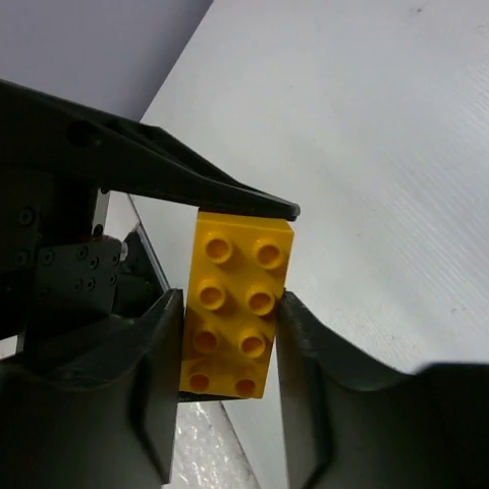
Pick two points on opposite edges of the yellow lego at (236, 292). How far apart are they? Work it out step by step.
True span ~ 6.1 cm
Opposite edges: (223, 394), (246, 217)
Span in the image = sqrt((246 - 223)**2 + (394 - 217)**2) = 178 px
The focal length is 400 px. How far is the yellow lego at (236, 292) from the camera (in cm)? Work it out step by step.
Depth = focal length * true span / span in the image = 400 * 6.1 / 178 = 13.7 cm
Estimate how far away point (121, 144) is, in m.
0.122
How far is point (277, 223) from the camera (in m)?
0.135
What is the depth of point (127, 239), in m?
0.615
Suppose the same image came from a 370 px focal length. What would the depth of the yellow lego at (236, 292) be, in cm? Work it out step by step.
Depth = focal length * true span / span in the image = 370 * 6.1 / 178 = 12.7 cm
